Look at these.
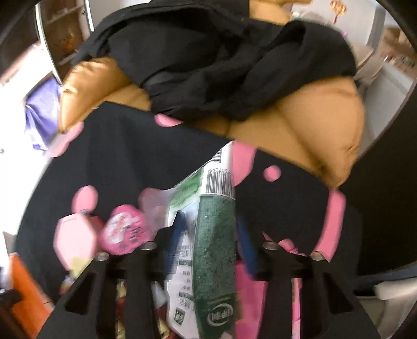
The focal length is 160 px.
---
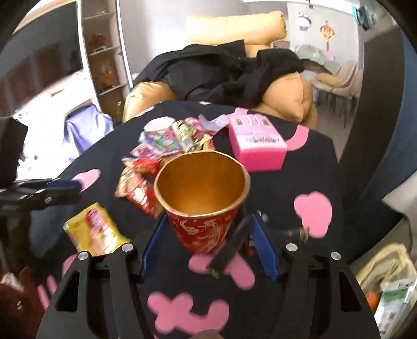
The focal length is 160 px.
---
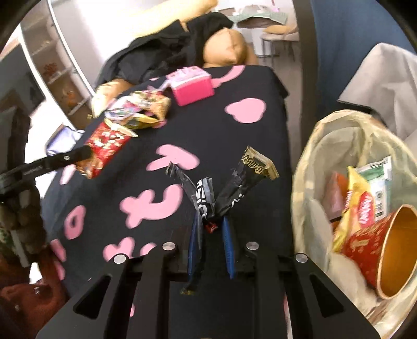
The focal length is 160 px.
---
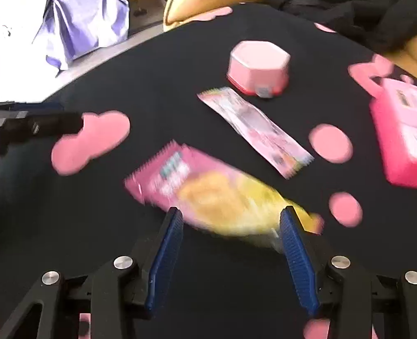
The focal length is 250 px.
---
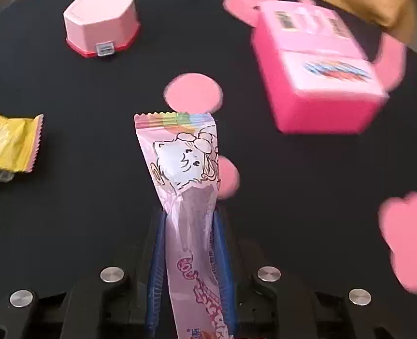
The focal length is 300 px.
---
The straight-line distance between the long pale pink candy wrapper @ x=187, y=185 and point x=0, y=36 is 11.5 in.
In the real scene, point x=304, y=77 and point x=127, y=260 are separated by 5.9 in, point to point.
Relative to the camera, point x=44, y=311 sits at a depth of 2.7 in.
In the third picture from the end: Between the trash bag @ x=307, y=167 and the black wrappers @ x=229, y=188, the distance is 3.7 in.
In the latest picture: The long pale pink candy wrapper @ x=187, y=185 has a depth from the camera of 4.6 in.
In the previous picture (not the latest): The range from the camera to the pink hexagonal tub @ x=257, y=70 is 9.5 in.
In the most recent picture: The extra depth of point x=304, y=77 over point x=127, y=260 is 3.4 in.
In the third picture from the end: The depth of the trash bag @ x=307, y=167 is 5.5 in.
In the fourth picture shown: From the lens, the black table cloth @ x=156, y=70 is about 11.6 in away.
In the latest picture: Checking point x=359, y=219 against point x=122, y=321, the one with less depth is point x=122, y=321.
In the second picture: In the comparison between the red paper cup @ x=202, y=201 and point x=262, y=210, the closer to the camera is the red paper cup @ x=202, y=201.
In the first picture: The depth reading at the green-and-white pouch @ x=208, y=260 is 3.4 in.
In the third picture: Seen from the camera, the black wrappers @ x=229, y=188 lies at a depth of 4.3 in.
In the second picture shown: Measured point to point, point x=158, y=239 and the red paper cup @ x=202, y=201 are 2.9 in apart.
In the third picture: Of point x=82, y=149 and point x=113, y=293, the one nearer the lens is point x=113, y=293.
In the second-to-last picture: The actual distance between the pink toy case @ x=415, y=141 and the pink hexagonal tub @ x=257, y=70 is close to 6.6 in.
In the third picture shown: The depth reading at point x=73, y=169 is 10.8 in.
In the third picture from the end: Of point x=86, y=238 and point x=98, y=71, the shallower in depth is point x=86, y=238.
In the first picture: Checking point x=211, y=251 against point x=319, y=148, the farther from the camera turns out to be point x=319, y=148.
